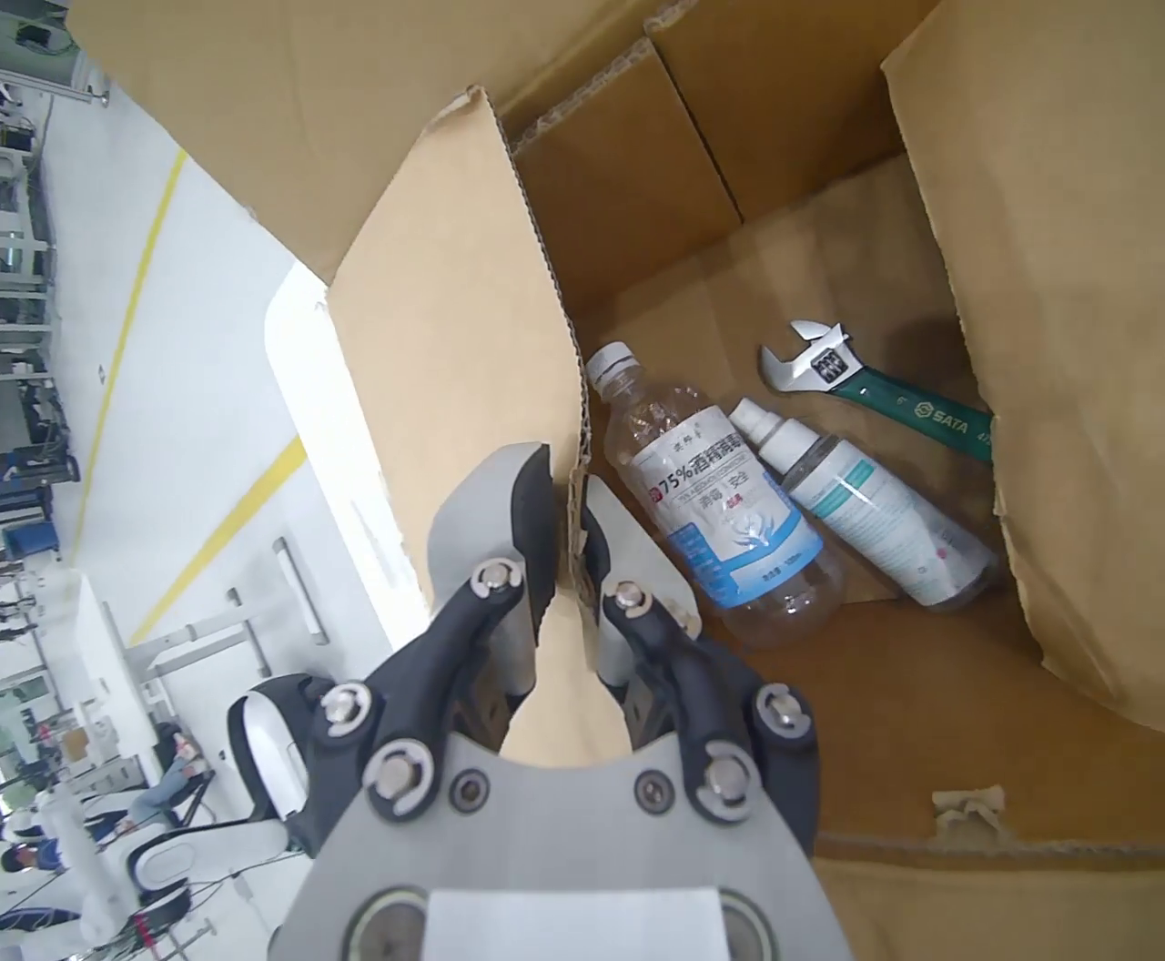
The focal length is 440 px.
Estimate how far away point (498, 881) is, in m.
0.051
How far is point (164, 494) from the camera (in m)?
2.483
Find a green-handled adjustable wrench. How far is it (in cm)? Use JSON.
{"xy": [826, 365], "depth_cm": 23.3}
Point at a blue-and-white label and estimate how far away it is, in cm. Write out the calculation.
Pixel: (710, 495)
Opposite edges: (662, 435), (778, 584)
Size in the image = √((778 - 662)² + (584 - 435)²) = 189 px
Real size ≈ 9.2 cm
Depth = focal length · real size / size in the image = 440 · 9.2 / 189 = 21.4 cm
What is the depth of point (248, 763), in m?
1.544
